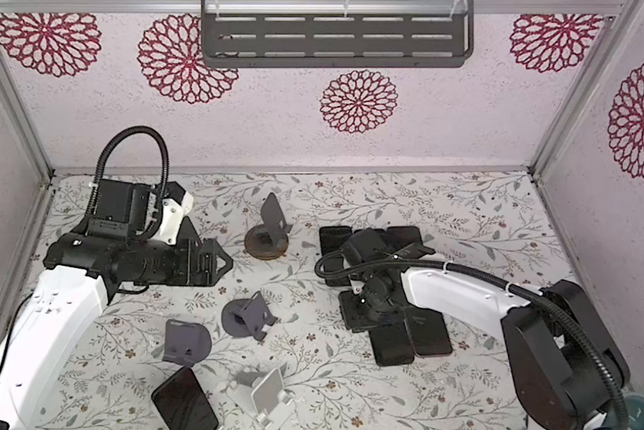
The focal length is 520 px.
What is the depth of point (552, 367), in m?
0.500
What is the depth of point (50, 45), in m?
1.033
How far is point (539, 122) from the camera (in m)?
1.187
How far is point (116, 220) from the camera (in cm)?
62.7
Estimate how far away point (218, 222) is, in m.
1.142
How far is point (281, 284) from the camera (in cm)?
104.1
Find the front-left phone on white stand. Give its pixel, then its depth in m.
(184, 407), 1.041 m
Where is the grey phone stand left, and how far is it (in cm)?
(187, 344), 90.6 cm
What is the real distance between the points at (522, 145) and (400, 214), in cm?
36.8
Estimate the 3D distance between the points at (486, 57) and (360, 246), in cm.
55.5
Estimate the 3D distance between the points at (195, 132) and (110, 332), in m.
0.490
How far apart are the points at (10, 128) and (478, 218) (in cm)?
104.4
